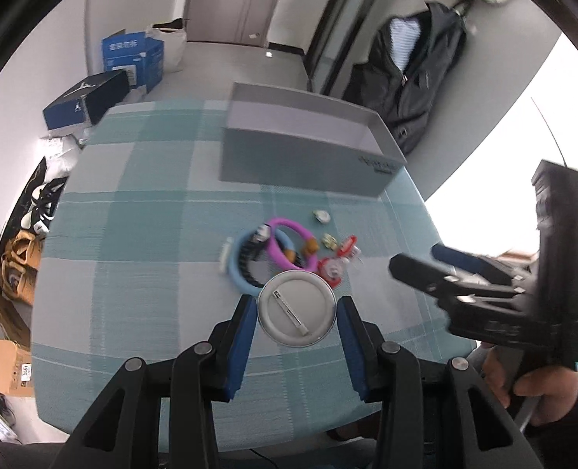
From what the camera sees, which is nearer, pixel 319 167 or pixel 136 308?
pixel 136 308

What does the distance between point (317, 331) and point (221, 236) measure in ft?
0.381

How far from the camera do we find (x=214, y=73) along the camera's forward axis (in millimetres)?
1243

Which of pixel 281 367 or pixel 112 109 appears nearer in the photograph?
pixel 281 367

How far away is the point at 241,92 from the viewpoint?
230 millimetres

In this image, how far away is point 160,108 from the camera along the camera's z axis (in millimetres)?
259

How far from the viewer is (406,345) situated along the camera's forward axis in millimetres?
182

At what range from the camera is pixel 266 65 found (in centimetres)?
150.2

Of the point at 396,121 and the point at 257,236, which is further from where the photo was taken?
the point at 396,121

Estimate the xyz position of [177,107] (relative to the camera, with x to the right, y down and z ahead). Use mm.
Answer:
(-152, -174, 268)

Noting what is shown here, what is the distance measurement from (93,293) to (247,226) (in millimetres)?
144

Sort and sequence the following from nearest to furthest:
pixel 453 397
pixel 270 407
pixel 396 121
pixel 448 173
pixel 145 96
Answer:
1. pixel 453 397
2. pixel 270 407
3. pixel 448 173
4. pixel 396 121
5. pixel 145 96

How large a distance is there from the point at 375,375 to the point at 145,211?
207 mm

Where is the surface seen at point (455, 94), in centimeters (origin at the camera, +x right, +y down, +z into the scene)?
(35.7, -31.2, 35.9)

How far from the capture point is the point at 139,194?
0.622ft

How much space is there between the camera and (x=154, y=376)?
0.200 ft

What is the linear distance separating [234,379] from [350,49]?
1079mm

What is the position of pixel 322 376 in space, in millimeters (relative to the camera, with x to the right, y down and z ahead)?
(25, 106, 155)

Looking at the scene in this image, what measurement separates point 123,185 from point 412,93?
0.531m

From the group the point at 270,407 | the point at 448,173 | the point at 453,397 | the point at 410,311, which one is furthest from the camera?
the point at 448,173

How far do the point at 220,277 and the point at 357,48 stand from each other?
100.0 cm

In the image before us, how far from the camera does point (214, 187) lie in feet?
0.712

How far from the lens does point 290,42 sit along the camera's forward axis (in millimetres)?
1768
